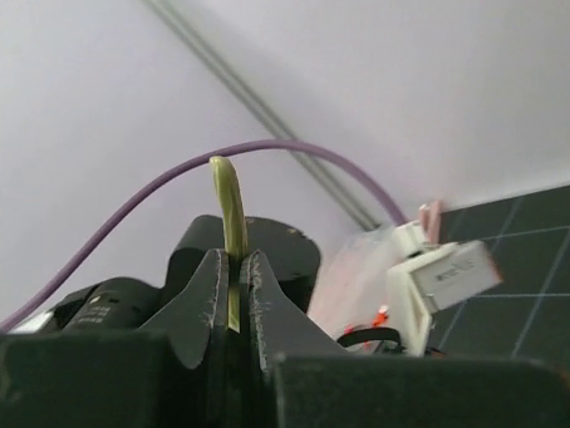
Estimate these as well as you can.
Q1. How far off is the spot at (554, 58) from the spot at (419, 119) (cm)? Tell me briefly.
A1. The distance from the spot at (419, 119) to the spot at (554, 58) is 21.9 centimetres.

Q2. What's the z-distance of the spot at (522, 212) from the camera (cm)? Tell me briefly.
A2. The estimated depth of the spot at (522, 212) from the camera is 70.9 centimetres.

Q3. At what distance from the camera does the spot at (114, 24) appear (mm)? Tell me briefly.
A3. In camera coordinates, the spot at (114, 24) has a depth of 888 millimetres.

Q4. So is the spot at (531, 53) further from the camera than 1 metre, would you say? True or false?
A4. false

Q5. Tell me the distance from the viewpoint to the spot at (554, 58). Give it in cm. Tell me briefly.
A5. The spot at (554, 58) has a depth from the camera of 59.3 centimetres.

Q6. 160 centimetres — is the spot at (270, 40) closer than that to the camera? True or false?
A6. true

